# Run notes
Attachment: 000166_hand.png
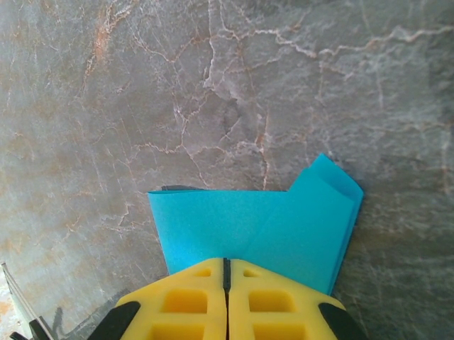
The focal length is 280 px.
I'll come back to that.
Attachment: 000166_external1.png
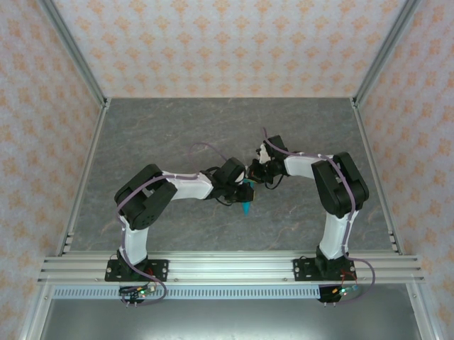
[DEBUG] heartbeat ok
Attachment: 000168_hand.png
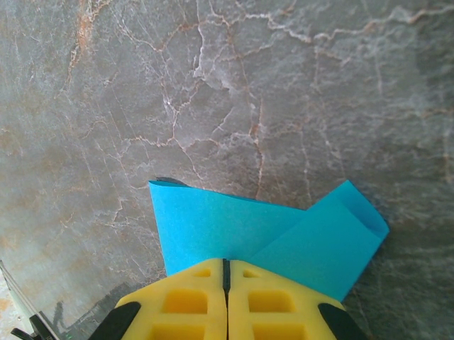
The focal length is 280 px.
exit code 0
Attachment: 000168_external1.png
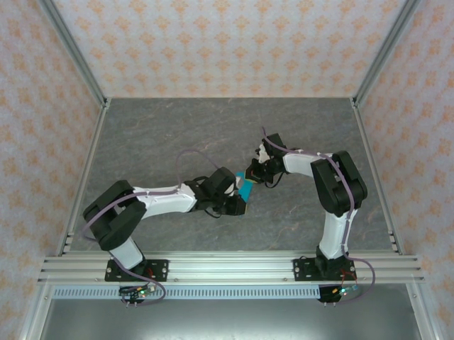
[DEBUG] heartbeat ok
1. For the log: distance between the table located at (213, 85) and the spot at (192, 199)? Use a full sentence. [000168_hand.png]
A straight line from the table located at (213, 85) to the spot at (192, 199) would be 3.8 cm long.
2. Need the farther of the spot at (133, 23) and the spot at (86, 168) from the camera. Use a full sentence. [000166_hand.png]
Of the spot at (133, 23) and the spot at (86, 168), the one sitting further away is the spot at (86, 168).
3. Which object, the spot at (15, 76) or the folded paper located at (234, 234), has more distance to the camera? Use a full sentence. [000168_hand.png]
Checking the spot at (15, 76) against the folded paper located at (234, 234), the farther from the camera turns out to be the spot at (15, 76).
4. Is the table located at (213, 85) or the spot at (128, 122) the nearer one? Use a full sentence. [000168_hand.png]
The nearer to the camera, of the table located at (213, 85) and the spot at (128, 122), is the table located at (213, 85).
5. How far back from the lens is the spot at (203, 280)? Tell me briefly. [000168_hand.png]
The depth at the spot at (203, 280) is 7.4 cm.
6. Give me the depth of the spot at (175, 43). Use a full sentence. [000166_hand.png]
The spot at (175, 43) has a depth from the camera of 8.5 cm.
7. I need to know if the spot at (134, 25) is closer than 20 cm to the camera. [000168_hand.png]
yes
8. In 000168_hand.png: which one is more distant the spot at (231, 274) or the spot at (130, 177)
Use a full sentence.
Of the spot at (231, 274) and the spot at (130, 177), the one with the larger depth is the spot at (130, 177).
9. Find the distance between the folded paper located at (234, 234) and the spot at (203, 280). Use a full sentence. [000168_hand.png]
The spot at (203, 280) lies at a distance from the folded paper located at (234, 234) of about 1.7 cm.
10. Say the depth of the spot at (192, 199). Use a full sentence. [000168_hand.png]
In camera coordinates, the spot at (192, 199) has a depth of 9.2 cm.
